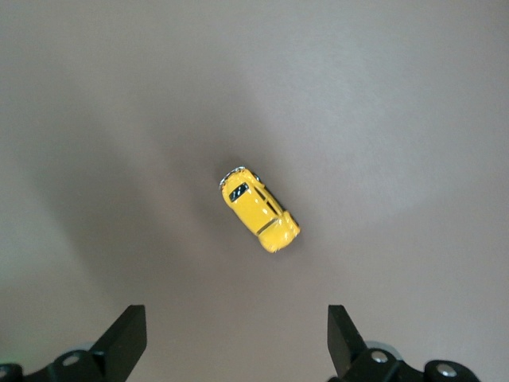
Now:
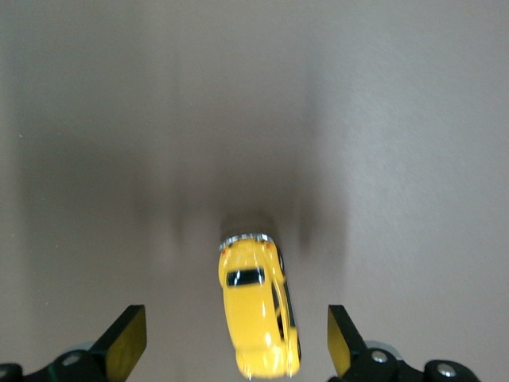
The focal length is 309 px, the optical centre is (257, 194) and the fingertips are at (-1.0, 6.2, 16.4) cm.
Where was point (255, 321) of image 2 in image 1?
[256, 211]
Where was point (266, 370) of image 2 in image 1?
[282, 240]
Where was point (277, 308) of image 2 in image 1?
[265, 199]
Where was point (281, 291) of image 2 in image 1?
[264, 191]
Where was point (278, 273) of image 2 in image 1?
[256, 182]
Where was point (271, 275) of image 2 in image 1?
[252, 184]
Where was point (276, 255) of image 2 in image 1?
[250, 173]
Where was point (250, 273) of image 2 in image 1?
[240, 188]
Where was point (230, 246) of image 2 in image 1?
[224, 183]
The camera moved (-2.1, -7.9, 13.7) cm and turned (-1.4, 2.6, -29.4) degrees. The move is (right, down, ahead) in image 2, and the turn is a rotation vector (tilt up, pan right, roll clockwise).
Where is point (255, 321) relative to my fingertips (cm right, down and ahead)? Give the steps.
Match in image 1: (256, 211)
Lens distortion: small
With the camera's turn undone = (256, 211) rotated by (1.4, -2.6, 29.4) degrees = (236, 198)
Disparity in y = 198 − 321 = -123 px
Pixels from centre = 198 − 194 = 4 px
Depth = (focal length × move down − pixels from centre × move ahead) ÷ disparity = (309 × (-7.9) − 4 × 13.7) ÷ (-123) = (-2441.1 − 54.8) ÷ (-123) = -2495.9 ÷ (-123) = 20.3 cm
Right of the camera = (x − centre x) × depth ÷ focal length = (255 − 257) × 20.3 ÷ 309 = -0.1 cm
Down from the camera = (y − centre y) × depth ÷ focal length = (321 − 194) × 20.3 ÷ 309 = 8.3 cm
Offset = (right, down, depth) − fingertips = (-0.1, 8.3, 20.3) − (-1.0, 6.2, 16.4) = (0.9, 2.1, 3.9) cm
Would closing now pinch that exact spot? no
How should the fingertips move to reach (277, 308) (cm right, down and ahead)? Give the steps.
Match in image 1: (265, 199)
Lens distortion: small
With the camera's turn undone = (265, 199) rotated by (1.4, -2.6, 29.4) degrees = (250, 192)
Disparity in y = 192 − 308 = -116 px
Pixels from centre = 192 − 194 = -2 px
Depth = (focal length × move down − pixels from centre × move ahead) ÷ disparity = (309 × (-7.9) − (-2) × 13.7) ÷ (-116) = (-2441.1 − (-27.4)) ÷ (-116) = -2413.7 ÷ (-116) = 20.8 cm
Right of the camera = (x − centre x) × depth ÷ focal length = (277 − 257) × 20.8 ÷ 309 = 1.3 cm
Down from the camera = (y − centre y) × depth ÷ focal length = (308 − 194) × 20.8 ÷ 309 = 7.7 cm
Offset = (right, down, depth) − fingertips = (1.3, 7.7, 20.8) − (-1.0, 6.2, 16.4) = (2.3, 1.5, 4.4) cm
Would closing now pinch that exact spot? no
